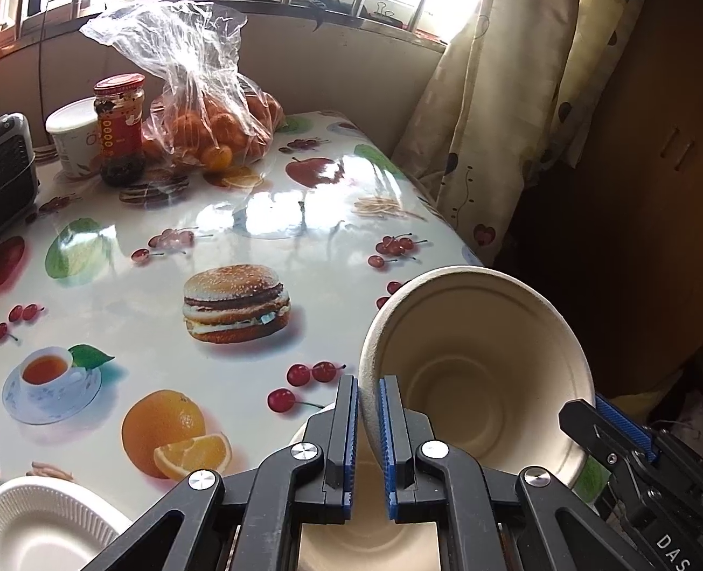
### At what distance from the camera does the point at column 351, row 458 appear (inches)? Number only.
3.0

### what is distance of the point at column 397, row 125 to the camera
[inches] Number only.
28.7

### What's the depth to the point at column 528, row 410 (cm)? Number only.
16.2

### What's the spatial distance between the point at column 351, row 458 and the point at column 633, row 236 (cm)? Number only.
95.3

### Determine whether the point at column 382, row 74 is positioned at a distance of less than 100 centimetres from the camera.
yep

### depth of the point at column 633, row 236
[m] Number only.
0.637

